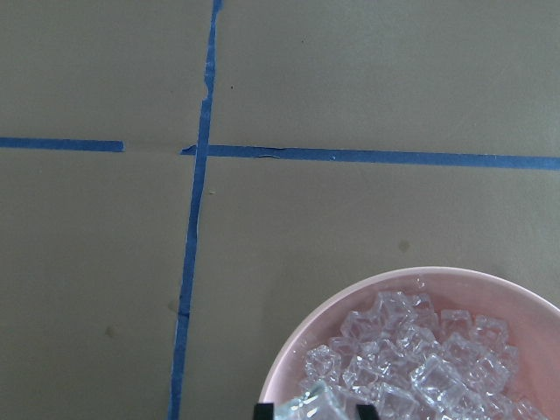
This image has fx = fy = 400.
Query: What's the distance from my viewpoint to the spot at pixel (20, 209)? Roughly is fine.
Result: 36 centimeters or so.
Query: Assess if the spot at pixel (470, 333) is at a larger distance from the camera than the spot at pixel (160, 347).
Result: No.
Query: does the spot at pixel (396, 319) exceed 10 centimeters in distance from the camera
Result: Yes.
